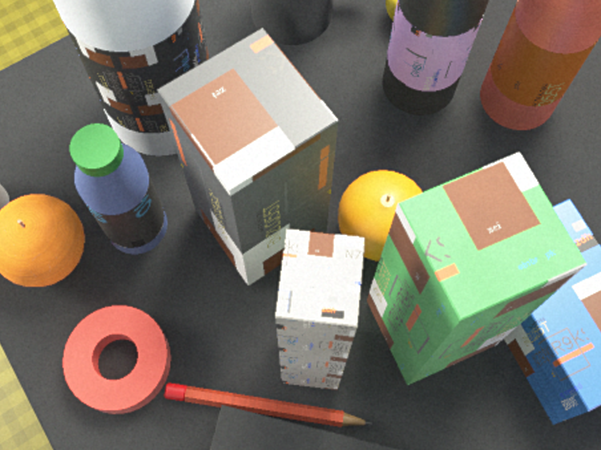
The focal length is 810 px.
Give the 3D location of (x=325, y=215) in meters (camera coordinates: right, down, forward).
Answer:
(0.017, -0.007, 0.570)

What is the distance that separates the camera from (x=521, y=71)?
56.9cm

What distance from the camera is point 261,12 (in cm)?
64.1

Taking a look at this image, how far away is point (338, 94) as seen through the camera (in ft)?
2.141

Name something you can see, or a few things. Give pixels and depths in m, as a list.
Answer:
- pencil [262, 405]: 0.561 m
- box [587, 335]: 0.513 m

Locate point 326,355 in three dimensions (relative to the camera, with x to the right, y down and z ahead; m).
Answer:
(0.014, 0.072, 0.459)

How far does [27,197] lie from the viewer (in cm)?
56.6

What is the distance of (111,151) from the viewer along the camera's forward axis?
0.479m

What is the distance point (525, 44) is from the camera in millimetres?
544

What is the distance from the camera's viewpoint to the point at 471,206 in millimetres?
408

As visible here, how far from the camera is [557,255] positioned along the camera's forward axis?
39.9 cm

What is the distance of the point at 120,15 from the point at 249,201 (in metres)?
0.130
